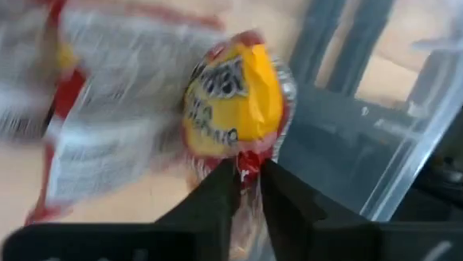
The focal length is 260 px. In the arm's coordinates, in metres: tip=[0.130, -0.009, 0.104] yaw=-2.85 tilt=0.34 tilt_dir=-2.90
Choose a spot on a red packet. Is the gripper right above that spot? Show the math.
Red packet: pixel (234, 105)
Where the gripper would land: (190, 95)
Error right in the picture ≈ -0.007 m, after correcting for the viewing angle (in raw pixels, the point is right of the landing spot)
Error up in the picture ≈ 0.027 m, after correcting for the viewing angle (in raw pixels, the point is below the landing spot)
Picture right, in the arm's axes = (cos(yaw), sin(yaw)) = (cos(-2.85), sin(-2.85)) = (-0.958, -0.287)
Picture up, in the arm's axes = (-sin(yaw), cos(yaw)) = (0.287, -0.958)
Move = error right · picture right + error up · picture up = -0.007 · (-0.958, -0.287) + 0.027 · (0.287, -0.958) = (0.014, -0.024) m
Target = tip + move = (0.130, -0.009) + (0.014, -0.024) = (0.144, -0.033) m
Length of the move = √(0.014² + (-0.024)²) = 0.028 m
Lined up (within 0.02 m)? 0.028 ≥ 0.02, so no
